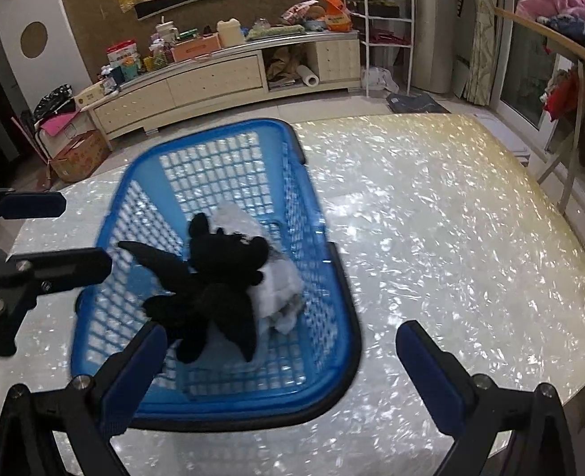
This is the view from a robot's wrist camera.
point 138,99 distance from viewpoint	1.32 metres.
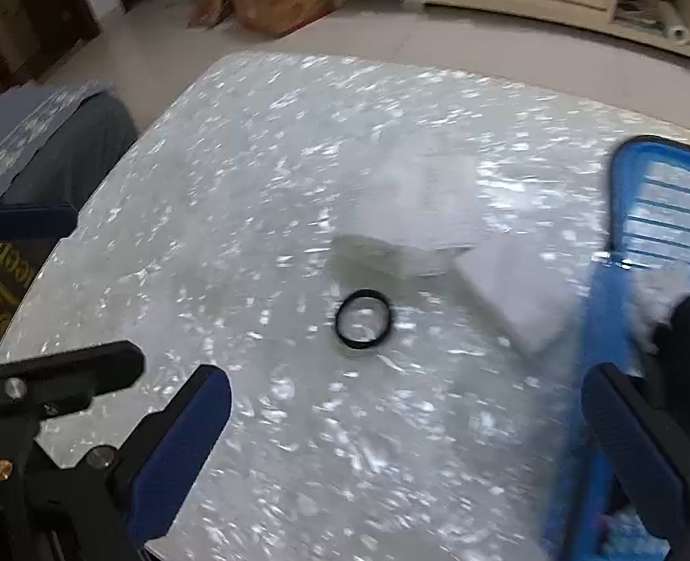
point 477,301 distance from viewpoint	0.31 metres.
